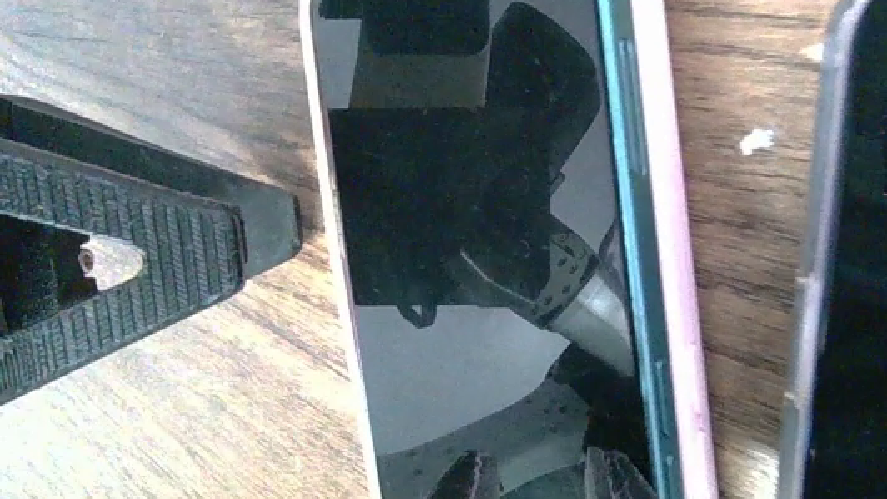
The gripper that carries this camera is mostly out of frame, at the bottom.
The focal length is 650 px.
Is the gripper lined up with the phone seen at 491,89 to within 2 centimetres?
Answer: no
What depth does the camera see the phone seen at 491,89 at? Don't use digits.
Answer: eleven centimetres
